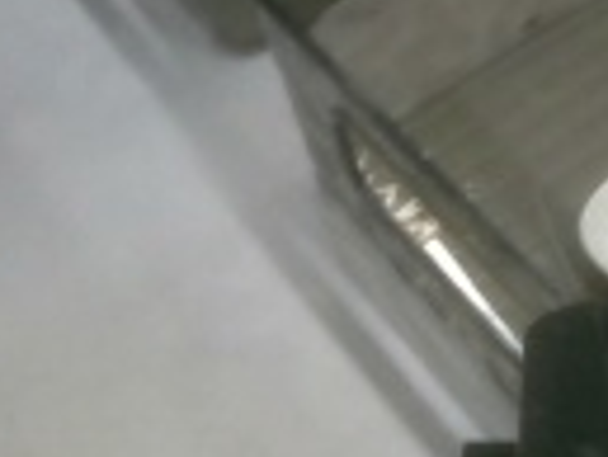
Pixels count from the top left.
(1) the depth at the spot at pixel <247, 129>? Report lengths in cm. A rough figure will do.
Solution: I'd estimate 31 cm.
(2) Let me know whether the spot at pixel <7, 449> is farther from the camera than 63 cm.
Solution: no
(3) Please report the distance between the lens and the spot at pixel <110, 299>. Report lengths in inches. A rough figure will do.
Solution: 11 in.
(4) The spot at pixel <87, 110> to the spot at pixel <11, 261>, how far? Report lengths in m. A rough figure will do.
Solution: Best guess: 0.05 m.
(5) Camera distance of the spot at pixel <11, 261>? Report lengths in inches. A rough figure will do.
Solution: Looks like 12 in.
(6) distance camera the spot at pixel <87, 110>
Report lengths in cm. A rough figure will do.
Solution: Estimated at 33 cm.
